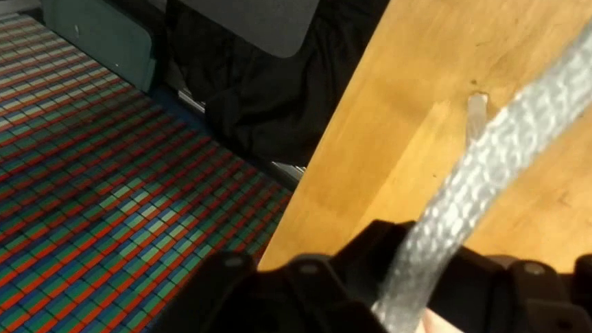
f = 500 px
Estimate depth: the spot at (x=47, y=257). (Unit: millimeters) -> 1013
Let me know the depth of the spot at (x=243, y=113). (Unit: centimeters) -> 148.6
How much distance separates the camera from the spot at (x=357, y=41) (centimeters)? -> 127.0
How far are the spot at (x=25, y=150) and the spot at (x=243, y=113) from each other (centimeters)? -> 57.9
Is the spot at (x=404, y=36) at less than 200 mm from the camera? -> Nope.
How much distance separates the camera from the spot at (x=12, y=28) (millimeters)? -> 1552
